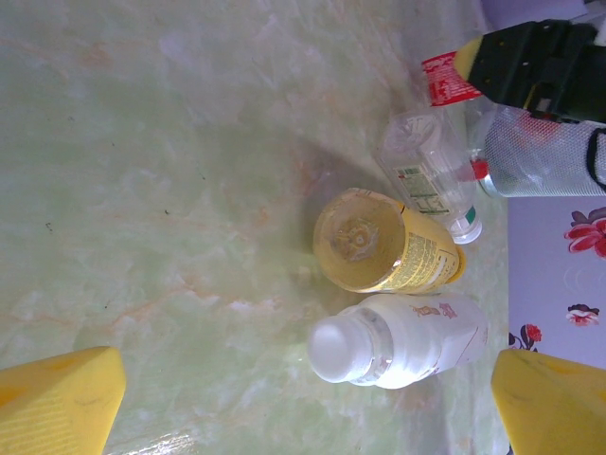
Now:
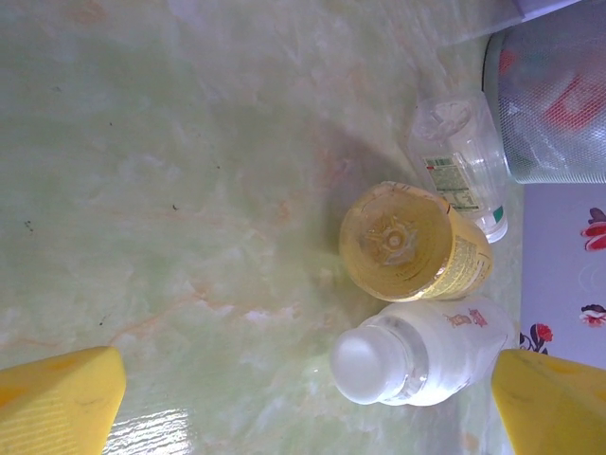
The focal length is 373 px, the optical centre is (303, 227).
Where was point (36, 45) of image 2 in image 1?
[55, 86]
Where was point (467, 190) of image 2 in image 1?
[436, 195]
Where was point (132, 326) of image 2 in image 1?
[131, 310]
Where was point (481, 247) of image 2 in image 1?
[443, 245]
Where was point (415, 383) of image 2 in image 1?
[383, 365]
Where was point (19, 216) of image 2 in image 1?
[41, 219]
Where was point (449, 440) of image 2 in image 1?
[434, 432]
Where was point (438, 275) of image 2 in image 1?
[395, 267]
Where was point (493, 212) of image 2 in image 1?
[465, 215]
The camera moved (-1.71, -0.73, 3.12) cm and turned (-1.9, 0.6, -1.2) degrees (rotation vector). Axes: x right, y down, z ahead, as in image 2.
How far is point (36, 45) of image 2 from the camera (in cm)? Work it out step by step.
In image 1: (55, 86)
Lens distortion: small
With the camera's turn undone = (55, 86) rotated by (1.9, -0.6, 1.2) degrees = (49, 65)
Shift in y = 65 − 45 = 20 px
Pixels from centre = 65 − 227 = -162 px
Depth = (focal length × move down − pixels from centre × move ahead) / shift = (373 × (-0.73) − (-162) × 3.12) / 20 = (-272.29 − (-505.44)) / 20 = 233.15 / 20 = 11.7 cm
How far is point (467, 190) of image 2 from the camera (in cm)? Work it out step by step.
In image 1: (436, 195)
Lens distortion: small
With the camera's turn undone = (436, 195) rotated by (1.9, -0.6, 1.2) degrees = (433, 185)
Shift in x = 433 − 467 = -34 px
Pixels from centre = 433 − 303 = 130 px
Depth = (focal length × move right − pixels from centre × move ahead) / shift = (373 × (-1.71) − 130 × 3.12) / (-34) = (-637.83 − 405.6) / (-34) = -1043.43 / (-34) = 30.7 cm
